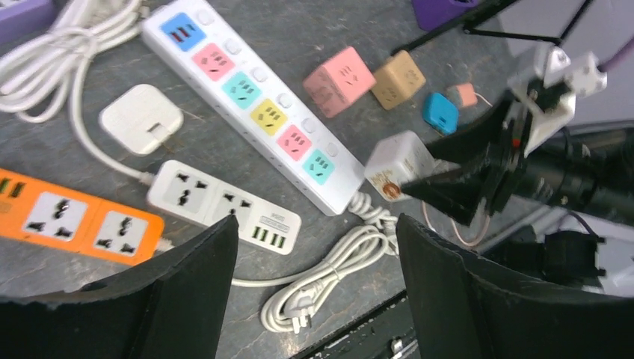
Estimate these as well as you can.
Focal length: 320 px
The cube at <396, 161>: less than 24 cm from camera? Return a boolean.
False
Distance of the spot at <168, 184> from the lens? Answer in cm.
31.1
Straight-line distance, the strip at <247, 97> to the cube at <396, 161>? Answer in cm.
18.1
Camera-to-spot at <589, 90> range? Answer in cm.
22.7
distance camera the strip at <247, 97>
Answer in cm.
36.5
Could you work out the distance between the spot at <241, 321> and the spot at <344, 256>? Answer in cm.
14.0
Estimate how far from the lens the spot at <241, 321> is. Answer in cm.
35.3
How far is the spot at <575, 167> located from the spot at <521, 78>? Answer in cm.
10.0
